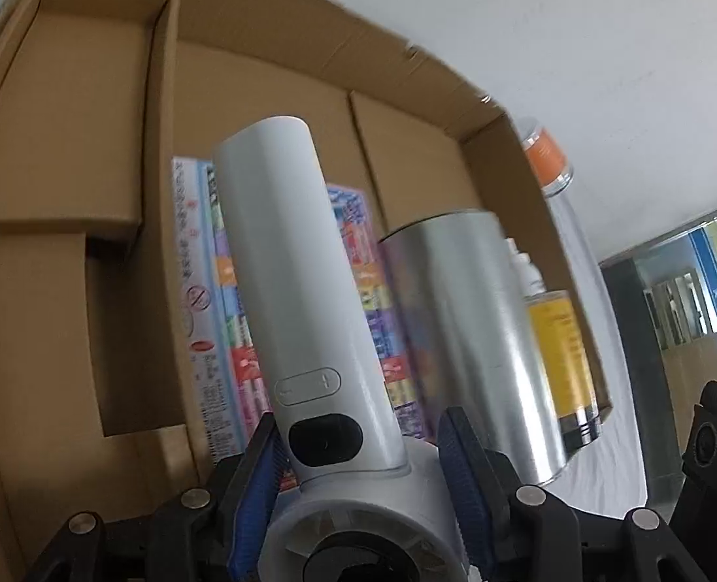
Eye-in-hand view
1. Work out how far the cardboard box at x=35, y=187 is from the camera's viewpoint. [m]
0.099 m.
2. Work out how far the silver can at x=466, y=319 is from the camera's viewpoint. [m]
0.197 m.
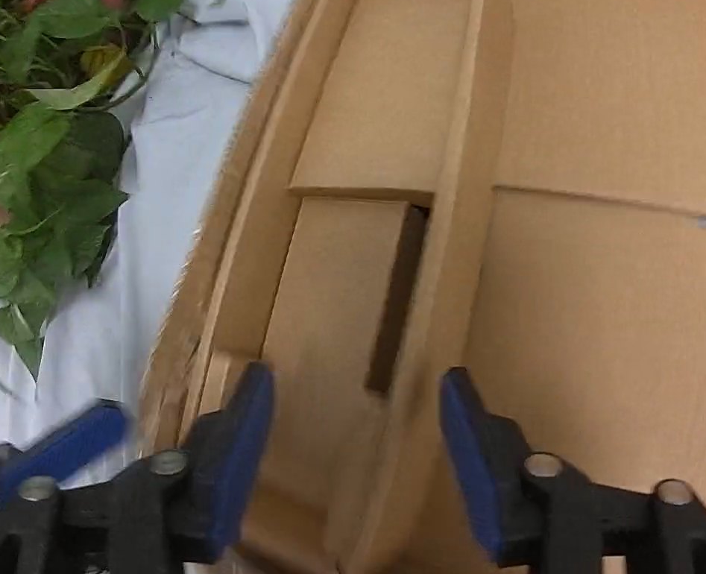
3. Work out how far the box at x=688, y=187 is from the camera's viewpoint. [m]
0.144 m.
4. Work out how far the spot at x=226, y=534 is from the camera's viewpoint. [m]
0.071 m.
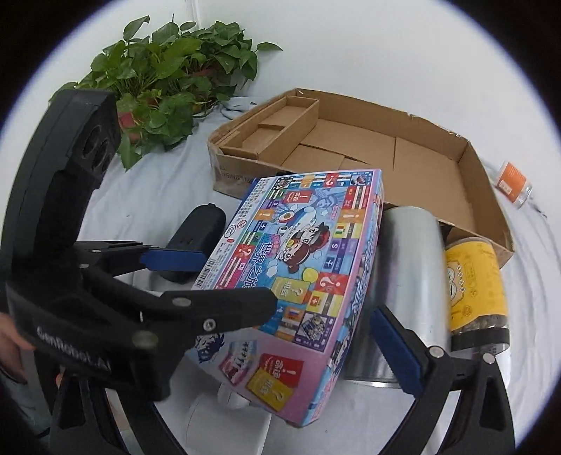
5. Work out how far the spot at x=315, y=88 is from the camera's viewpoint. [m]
0.511 m.
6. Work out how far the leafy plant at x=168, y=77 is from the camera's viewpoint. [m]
0.312 m.
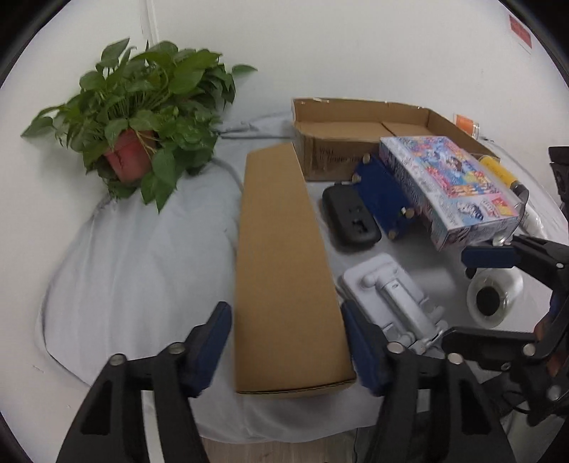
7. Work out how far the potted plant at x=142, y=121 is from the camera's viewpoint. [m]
0.267 m.
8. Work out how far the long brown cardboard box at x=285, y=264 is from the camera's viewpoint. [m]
0.145 m.
